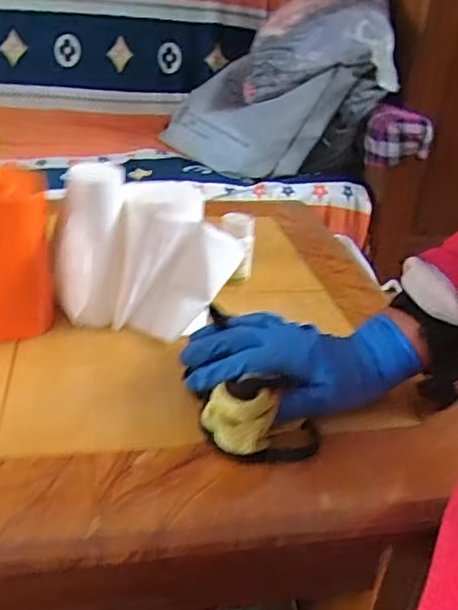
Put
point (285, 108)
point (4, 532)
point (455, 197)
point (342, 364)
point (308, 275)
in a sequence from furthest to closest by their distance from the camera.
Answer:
point (455, 197), point (285, 108), point (308, 275), point (342, 364), point (4, 532)

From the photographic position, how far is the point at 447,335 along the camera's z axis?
469 millimetres

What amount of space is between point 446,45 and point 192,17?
2.170 ft

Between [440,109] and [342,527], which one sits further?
[440,109]

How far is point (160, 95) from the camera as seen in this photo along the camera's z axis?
1.546 metres

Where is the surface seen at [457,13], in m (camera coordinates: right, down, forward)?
(0.513, -0.655, 1.249)

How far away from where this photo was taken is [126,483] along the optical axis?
410 millimetres

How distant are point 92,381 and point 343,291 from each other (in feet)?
1.060

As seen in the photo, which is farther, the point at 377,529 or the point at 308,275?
the point at 308,275

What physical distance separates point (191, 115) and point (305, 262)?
82.5 centimetres

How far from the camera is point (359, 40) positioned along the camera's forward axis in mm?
1193

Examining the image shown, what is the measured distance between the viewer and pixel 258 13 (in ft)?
5.096

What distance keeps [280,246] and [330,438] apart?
0.368 metres

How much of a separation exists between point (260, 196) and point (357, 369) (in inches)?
33.61

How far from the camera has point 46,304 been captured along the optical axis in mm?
551

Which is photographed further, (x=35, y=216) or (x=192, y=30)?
(x=192, y=30)

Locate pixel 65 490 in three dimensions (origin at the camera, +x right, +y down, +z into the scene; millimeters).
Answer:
(-114, 129, 401)

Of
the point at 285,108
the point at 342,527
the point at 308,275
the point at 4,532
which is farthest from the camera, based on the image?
the point at 285,108

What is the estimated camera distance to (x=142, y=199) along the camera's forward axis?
54.0 cm

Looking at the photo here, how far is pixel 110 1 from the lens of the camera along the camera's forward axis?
1447mm

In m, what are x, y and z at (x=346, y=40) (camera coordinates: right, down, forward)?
(0.251, -0.565, 1.190)

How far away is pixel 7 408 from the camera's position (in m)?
0.464

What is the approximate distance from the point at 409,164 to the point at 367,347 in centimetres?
98.7
